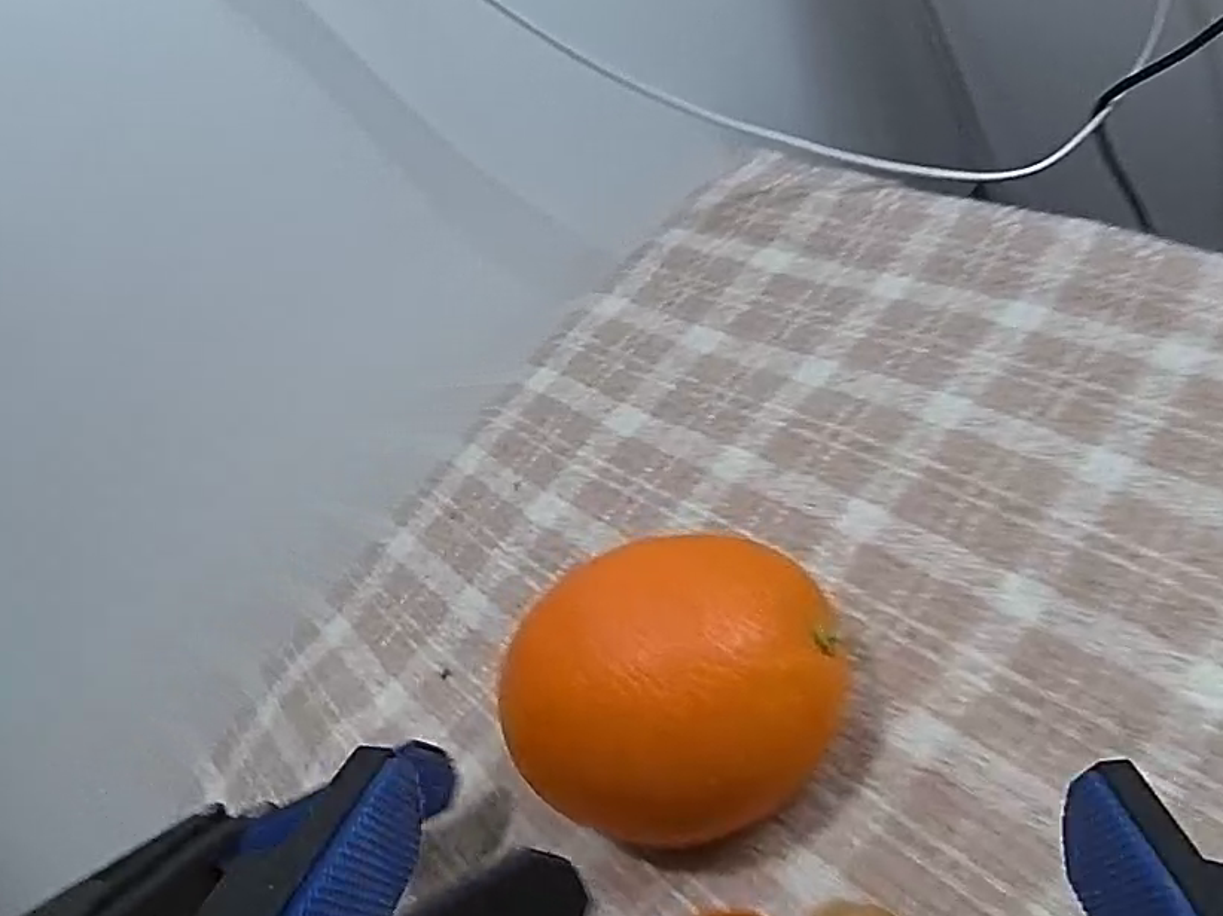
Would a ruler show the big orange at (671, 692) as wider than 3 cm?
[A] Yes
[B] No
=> A
